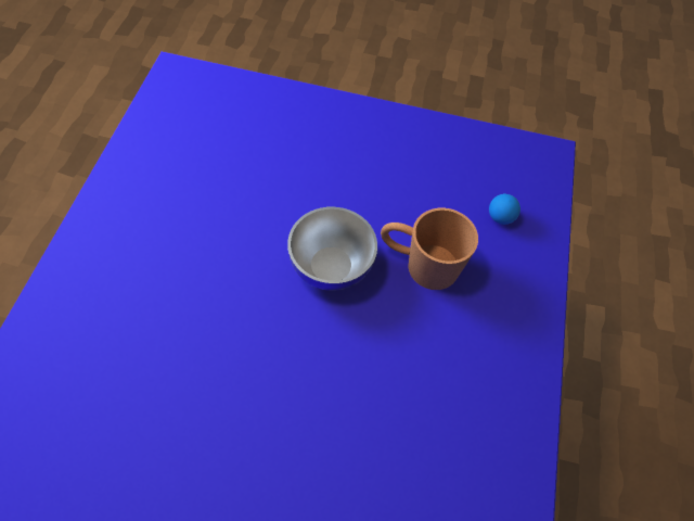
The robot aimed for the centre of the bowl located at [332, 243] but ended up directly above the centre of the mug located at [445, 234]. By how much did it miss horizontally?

About 13 cm

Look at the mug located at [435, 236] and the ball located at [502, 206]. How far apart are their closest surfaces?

About 7 cm

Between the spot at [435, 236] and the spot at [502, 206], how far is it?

About 10 cm

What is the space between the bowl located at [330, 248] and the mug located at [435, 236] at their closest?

About 1 cm

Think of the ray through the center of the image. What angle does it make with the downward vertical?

About 30 degrees

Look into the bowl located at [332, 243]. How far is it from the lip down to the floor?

About 5 cm

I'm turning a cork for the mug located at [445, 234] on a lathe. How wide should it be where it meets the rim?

About 7 cm

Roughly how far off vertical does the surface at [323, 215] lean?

About 8 degrees

